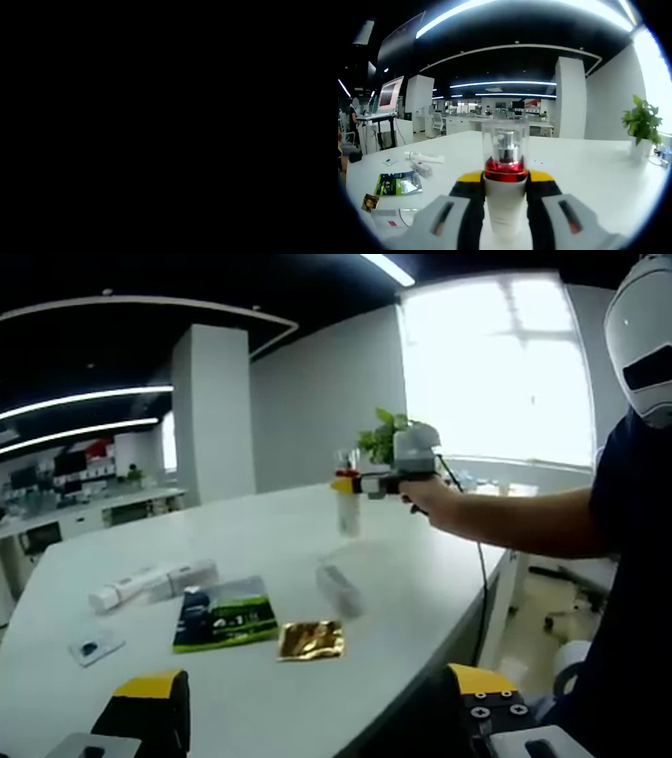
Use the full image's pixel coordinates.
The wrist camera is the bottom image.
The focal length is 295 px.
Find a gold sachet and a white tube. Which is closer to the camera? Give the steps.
Gold sachet: at (311, 641), depth ≈ 27.8 cm
White tube: at (131, 587), depth ≈ 38.0 cm
Depths: 27.8 < 38.0
Answer: gold sachet
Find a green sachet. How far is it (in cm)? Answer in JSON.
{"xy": [224, 614], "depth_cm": 33.4}
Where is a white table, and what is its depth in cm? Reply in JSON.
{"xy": [270, 729], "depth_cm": 17.7}
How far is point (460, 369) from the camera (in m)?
1.976
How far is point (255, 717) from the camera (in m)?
0.189
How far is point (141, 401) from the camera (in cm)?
426.1
